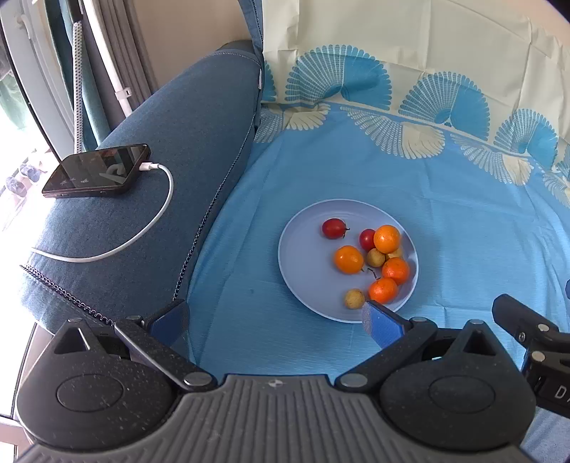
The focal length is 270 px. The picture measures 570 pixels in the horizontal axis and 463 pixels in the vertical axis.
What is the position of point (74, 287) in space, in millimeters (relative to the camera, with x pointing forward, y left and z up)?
(185, 184, -44)

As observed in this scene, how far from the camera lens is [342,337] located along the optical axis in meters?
0.297

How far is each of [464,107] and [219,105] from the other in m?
0.580

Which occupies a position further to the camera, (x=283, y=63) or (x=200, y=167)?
(x=283, y=63)

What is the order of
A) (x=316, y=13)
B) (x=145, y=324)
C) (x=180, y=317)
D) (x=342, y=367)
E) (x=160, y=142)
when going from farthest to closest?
(x=316, y=13) → (x=160, y=142) → (x=342, y=367) → (x=180, y=317) → (x=145, y=324)

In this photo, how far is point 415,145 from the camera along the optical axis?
0.491m

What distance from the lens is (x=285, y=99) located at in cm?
55.2

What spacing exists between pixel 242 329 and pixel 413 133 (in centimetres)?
52.7

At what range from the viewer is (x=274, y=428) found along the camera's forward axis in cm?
4.5

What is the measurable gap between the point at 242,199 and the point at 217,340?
22.2 centimetres

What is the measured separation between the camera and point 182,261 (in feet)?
1.040

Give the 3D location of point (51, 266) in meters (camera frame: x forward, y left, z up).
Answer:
(0.185, 0.218, -0.027)

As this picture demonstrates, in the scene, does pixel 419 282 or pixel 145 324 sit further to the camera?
pixel 419 282

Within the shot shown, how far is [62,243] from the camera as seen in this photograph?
0.200 metres

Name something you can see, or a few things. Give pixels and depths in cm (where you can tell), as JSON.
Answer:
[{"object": "dark phone", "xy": [96, 170], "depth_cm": 24.6}, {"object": "white cable", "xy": [171, 193]}, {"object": "red fruit", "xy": [334, 228], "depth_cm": 36.5}, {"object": "pale blue plate", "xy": [303, 263], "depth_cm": 34.9}, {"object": "blue cloth", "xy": [321, 178], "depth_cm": 45.2}, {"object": "small yellow fruit", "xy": [353, 298], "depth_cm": 30.5}]

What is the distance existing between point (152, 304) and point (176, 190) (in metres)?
0.135

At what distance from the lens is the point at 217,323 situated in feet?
1.029

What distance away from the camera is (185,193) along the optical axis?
31.4 cm
